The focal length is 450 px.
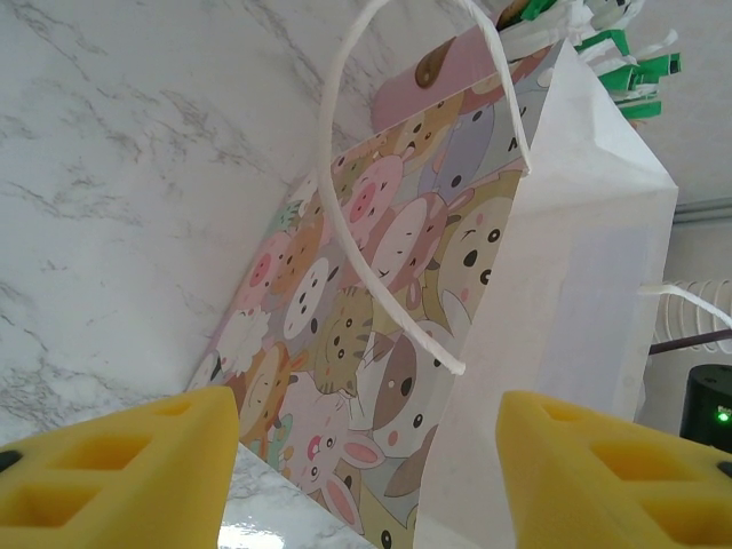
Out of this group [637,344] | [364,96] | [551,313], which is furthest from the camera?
[364,96]

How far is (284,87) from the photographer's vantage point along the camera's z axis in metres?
0.402

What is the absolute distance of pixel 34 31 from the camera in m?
0.300

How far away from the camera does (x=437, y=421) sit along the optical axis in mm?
135

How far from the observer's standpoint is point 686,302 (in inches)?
20.68

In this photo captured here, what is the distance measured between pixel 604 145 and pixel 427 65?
0.214 metres

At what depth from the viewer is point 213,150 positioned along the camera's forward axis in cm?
36.5

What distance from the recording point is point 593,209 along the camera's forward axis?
266mm

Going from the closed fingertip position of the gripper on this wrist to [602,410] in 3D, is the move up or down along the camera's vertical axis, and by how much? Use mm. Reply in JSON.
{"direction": "down", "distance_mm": 36}

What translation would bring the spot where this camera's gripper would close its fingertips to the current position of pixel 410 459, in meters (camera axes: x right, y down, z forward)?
(0.013, 0.028, 0.043)

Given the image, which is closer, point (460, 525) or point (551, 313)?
point (460, 525)

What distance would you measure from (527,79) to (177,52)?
288mm

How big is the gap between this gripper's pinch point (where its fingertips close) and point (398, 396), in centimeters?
6.5

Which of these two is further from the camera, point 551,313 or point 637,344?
point 551,313

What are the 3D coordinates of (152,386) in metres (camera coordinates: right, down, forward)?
(-0.160, 0.085, 0.335)

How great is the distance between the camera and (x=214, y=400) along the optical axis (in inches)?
3.27

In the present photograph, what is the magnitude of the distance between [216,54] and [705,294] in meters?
0.582

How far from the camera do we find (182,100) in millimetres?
352

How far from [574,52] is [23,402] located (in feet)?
1.232

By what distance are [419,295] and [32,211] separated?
0.912 ft

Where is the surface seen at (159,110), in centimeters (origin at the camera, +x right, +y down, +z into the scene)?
(-15.8, -12.6, 34.3)

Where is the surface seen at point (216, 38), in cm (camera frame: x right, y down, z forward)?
(-12.3, -19.6, 36.9)

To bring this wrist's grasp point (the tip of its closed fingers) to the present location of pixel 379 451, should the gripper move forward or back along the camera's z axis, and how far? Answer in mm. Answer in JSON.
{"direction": "forward", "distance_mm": 57}

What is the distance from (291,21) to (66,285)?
0.969ft

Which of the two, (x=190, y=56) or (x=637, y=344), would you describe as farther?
(x=190, y=56)

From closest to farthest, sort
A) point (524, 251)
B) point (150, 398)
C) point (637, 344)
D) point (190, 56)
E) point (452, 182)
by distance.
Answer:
point (452, 182)
point (637, 344)
point (524, 251)
point (150, 398)
point (190, 56)

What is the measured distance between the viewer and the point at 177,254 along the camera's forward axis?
34.7 cm
